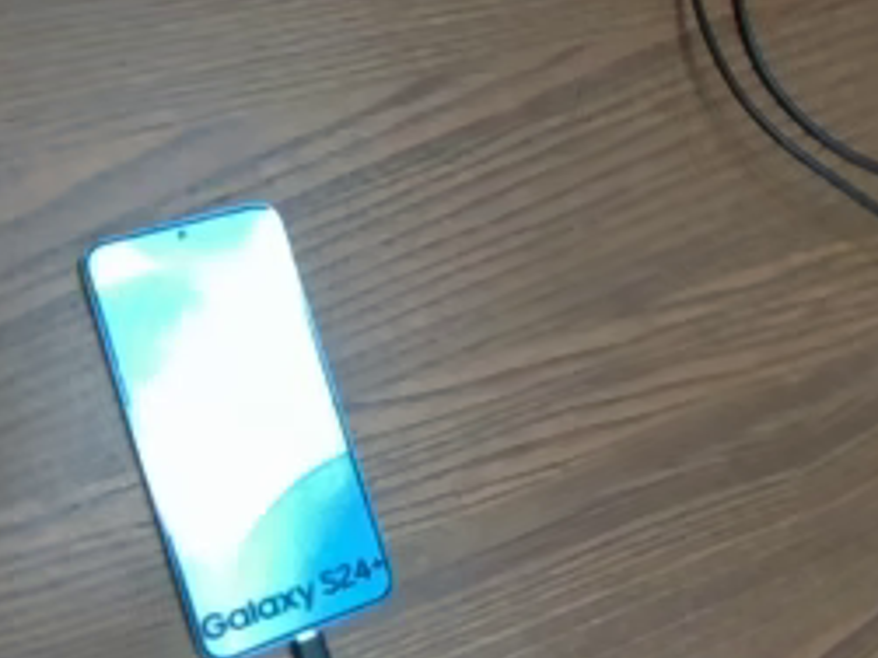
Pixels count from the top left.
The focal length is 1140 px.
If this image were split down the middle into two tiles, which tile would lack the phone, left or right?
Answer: right
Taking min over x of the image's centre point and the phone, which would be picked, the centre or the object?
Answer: the object
